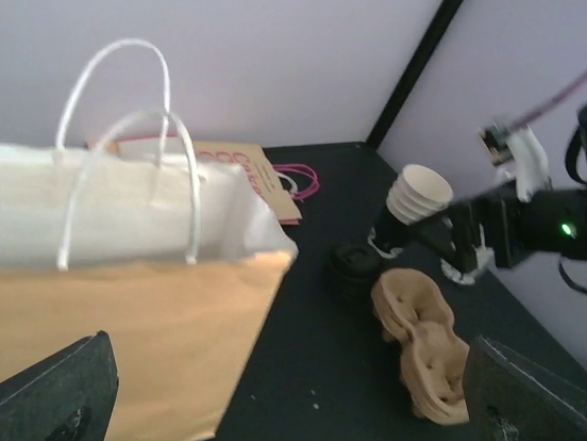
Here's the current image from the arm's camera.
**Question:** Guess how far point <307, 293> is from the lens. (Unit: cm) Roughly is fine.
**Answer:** 64 centimetres.

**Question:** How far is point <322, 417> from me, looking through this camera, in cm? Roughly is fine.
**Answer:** 51 centimetres.

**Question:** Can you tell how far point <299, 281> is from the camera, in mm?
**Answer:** 648 millimetres.

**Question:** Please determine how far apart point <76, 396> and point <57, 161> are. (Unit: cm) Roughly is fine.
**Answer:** 25 centimetres.

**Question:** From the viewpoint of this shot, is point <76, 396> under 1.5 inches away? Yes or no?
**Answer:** No.

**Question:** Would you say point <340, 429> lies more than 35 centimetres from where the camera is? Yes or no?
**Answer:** Yes.

